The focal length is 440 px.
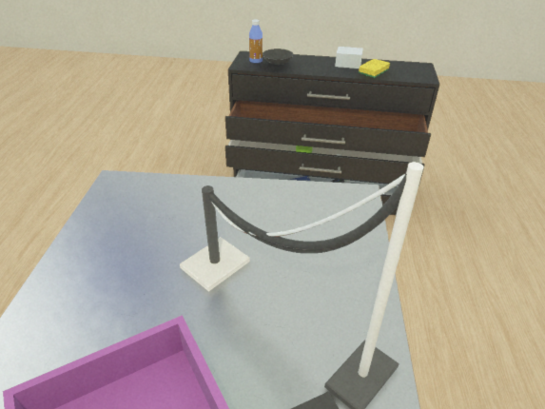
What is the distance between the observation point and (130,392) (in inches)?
26.28

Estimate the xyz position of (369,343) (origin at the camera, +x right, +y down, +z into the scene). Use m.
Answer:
(0.139, 0.200, 0.626)

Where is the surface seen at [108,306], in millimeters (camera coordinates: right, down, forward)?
(-301, 189, 798)

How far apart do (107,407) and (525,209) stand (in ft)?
6.52

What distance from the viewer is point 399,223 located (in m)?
0.49

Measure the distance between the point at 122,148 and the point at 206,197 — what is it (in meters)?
1.82

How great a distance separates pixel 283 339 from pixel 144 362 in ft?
0.76

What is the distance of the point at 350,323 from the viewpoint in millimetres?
775

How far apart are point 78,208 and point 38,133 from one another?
1.81 m

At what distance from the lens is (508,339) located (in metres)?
1.47

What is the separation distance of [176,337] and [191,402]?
0.333ft

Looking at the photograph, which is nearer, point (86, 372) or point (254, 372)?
point (86, 372)

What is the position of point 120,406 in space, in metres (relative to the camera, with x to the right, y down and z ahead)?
(-0.228, 0.303, 0.650)

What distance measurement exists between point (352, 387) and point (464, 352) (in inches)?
36.96

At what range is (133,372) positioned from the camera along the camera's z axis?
692mm

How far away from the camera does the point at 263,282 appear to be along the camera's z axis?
0.85 meters

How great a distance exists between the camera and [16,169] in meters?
2.24

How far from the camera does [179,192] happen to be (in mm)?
1075

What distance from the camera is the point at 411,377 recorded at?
69.6cm
